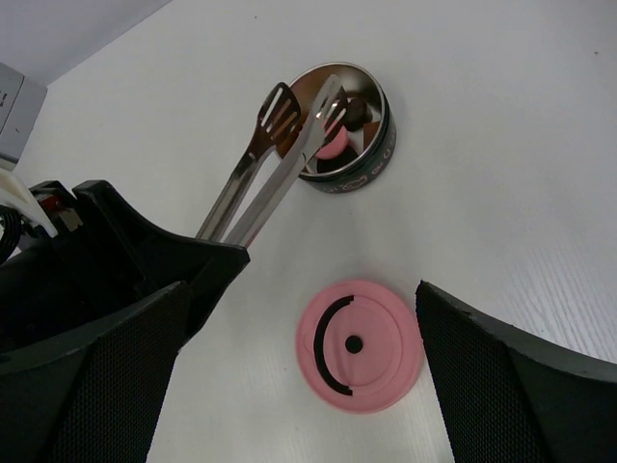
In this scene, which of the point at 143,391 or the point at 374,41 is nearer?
the point at 143,391

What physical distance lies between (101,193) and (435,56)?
0.362 metres

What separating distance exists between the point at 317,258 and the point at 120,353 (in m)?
0.313

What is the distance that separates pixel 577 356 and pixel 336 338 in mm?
294

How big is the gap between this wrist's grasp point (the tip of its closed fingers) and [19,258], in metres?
0.134

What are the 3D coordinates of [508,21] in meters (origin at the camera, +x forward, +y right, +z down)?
(0.371, 0.199, -0.212)

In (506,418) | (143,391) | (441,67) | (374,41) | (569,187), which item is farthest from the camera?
(374,41)

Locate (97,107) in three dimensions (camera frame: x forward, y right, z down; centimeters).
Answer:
(62.5, -35.2, -21.2)

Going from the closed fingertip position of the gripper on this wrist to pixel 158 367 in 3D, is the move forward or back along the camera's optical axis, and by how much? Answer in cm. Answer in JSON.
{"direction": "back", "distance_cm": 2.9}

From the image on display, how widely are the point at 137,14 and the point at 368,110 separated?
19.58 inches

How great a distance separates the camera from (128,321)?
0.331 ft

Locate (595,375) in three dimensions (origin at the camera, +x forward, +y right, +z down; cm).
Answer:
(6.3, 4.9, 2.4)

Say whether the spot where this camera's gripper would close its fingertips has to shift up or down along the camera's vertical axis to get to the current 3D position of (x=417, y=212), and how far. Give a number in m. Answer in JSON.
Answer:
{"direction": "up", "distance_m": 0.042}

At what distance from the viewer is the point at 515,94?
354 mm

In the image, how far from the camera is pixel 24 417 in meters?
0.063

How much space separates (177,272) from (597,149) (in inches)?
13.76

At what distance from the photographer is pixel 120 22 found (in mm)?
649

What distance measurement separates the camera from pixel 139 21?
644 millimetres

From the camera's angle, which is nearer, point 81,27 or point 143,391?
point 143,391

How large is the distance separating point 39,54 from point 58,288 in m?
0.713

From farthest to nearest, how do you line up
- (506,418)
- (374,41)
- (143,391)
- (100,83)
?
(100,83) > (374,41) > (143,391) > (506,418)

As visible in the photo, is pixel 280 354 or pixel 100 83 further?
pixel 100 83

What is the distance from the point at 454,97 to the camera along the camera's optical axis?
1.238ft

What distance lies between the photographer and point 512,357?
80 mm

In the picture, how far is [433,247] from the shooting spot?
357 millimetres

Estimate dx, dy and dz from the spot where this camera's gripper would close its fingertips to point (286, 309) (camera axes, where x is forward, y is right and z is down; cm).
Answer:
(25.6, -1.9, 5.9)

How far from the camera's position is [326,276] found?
39.4cm
